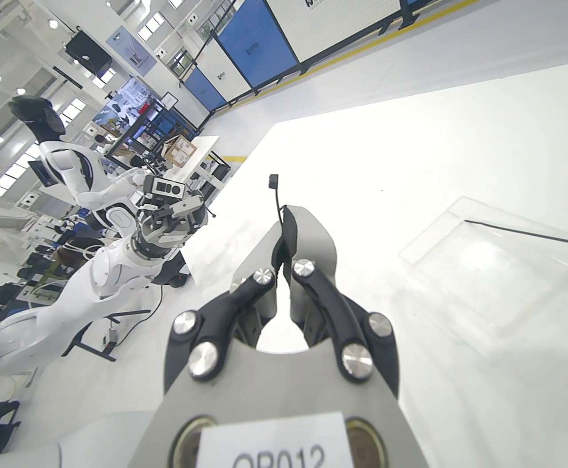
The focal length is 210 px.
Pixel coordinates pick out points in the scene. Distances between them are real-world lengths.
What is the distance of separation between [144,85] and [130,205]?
13.560ft

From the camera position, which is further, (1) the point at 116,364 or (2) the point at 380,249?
(1) the point at 116,364

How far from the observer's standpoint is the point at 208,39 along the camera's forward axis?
3.150 m

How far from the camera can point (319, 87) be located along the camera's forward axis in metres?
2.188

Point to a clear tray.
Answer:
(425, 247)

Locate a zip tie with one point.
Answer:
(276, 202)

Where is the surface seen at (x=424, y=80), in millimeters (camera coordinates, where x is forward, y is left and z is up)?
(1296, -894, 929)

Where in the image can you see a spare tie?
(514,230)

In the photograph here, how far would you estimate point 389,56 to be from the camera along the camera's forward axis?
165.9 centimetres

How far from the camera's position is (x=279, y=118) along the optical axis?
2.452m

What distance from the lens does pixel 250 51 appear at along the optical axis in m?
2.939

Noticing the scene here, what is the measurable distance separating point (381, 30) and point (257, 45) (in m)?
1.710

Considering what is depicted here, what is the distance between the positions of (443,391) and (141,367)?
232.4 centimetres

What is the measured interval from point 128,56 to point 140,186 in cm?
455.9

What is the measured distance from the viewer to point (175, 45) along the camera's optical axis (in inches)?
173.17

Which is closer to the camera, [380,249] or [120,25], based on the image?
[380,249]

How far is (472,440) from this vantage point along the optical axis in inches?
6.01

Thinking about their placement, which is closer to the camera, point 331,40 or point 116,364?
point 116,364

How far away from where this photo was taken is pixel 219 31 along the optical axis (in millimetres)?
2957

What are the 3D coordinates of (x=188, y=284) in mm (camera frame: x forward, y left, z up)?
(1870, 931, -578)
